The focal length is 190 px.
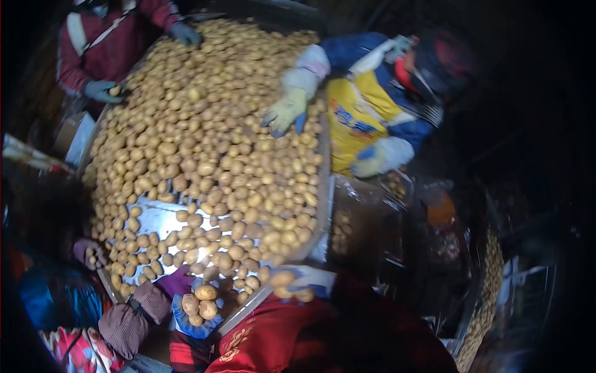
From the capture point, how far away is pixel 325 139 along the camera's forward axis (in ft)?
2.344

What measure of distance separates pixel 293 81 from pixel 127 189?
0.643 m

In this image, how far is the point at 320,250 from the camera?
1.938 ft

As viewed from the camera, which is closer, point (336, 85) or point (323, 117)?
point (336, 85)

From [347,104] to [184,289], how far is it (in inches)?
31.58

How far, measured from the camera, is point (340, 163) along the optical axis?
95.0 centimetres

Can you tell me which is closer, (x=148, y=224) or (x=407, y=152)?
(x=148, y=224)

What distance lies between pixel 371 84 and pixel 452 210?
197.9 centimetres

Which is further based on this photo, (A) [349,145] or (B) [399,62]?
(A) [349,145]

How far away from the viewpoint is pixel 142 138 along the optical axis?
45.0 cm

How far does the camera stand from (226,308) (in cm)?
47.2

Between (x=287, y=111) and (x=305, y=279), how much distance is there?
499 mm

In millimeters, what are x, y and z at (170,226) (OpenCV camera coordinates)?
(-376, 115, 492)

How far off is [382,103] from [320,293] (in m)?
0.595

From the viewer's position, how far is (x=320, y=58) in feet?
1.885

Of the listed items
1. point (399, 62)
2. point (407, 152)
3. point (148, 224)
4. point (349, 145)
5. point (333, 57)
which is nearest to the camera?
point (399, 62)

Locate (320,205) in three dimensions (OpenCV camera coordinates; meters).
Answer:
(0.092, 0.055, 0.636)

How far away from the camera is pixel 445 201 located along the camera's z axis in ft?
5.411

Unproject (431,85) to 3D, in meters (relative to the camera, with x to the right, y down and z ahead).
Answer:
(0.312, -0.233, 0.300)

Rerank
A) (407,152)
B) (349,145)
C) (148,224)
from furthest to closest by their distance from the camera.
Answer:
1. (349,145)
2. (407,152)
3. (148,224)

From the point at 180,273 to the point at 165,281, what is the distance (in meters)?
0.051

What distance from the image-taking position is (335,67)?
594 mm

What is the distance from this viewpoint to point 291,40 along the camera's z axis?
0.825 meters
